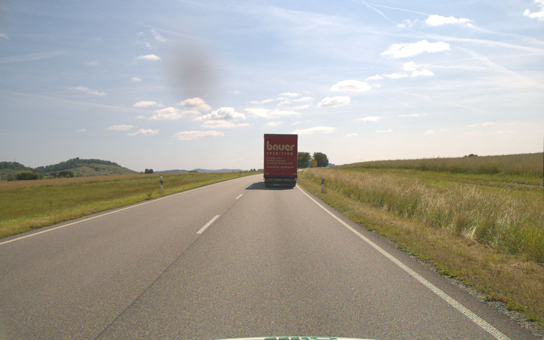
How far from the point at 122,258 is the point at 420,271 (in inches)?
194

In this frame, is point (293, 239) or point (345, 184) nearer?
point (293, 239)

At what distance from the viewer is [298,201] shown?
844 inches

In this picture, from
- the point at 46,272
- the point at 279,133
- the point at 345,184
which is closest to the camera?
the point at 46,272

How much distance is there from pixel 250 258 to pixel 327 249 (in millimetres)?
1756

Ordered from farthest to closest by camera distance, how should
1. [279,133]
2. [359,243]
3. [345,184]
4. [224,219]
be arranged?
[279,133] > [345,184] > [224,219] > [359,243]

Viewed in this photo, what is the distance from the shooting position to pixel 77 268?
22.7ft

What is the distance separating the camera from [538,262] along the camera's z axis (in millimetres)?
7407

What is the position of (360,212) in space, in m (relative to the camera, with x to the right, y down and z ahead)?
(2.81, 1.45, 15.31)

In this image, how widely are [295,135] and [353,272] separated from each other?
27449 millimetres

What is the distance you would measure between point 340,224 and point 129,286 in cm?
778

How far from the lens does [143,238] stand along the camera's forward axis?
32.6 feet

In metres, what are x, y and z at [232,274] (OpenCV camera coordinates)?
(-0.63, 1.47, 6.54)

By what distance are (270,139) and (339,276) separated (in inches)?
1086

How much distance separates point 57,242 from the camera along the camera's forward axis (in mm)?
9593

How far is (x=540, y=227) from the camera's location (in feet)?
25.9

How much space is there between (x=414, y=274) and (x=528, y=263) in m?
1.96

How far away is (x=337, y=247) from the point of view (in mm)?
8946

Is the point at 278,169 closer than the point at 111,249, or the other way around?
the point at 111,249

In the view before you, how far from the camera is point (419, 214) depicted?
45.9ft

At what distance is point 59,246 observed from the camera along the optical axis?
9.09m

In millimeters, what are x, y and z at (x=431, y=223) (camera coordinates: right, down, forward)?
(4316, 1496, 12721)

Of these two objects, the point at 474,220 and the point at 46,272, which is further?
the point at 474,220
